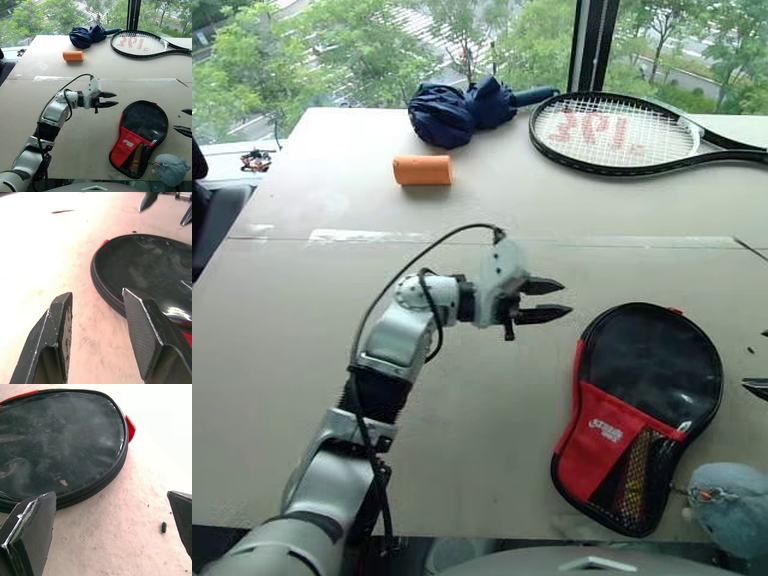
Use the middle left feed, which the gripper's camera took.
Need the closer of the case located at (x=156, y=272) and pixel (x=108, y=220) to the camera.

case located at (x=156, y=272)

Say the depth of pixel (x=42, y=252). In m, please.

0.223

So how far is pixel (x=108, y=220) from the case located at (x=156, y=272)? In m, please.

0.174

